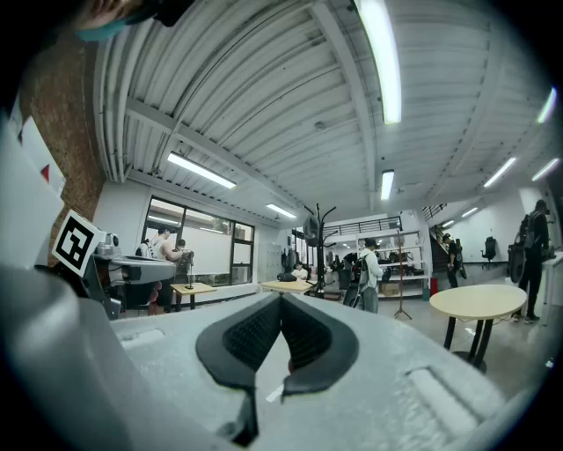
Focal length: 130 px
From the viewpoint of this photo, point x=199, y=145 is 141 centimeters away.
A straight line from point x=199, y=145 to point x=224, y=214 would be 262 centimeters long.
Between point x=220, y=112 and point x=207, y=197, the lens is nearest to point x=220, y=112.
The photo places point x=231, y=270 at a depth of 389 centimeters.
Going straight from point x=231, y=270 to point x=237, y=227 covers 142 centimeters.
